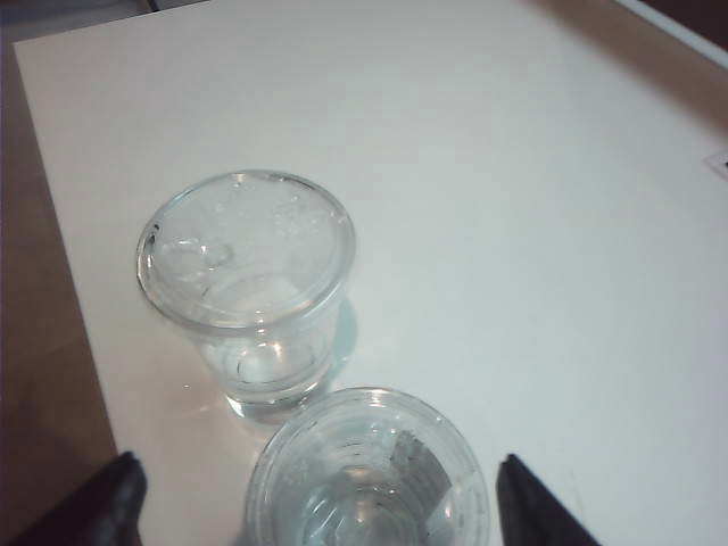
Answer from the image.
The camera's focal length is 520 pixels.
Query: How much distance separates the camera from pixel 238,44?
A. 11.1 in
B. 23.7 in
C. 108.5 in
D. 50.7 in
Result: B. 23.7 in
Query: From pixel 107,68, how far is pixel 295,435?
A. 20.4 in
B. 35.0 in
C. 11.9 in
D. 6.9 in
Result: A. 20.4 in
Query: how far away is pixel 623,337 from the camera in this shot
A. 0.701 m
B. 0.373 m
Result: B. 0.373 m
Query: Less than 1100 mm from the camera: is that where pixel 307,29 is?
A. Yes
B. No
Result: A. Yes
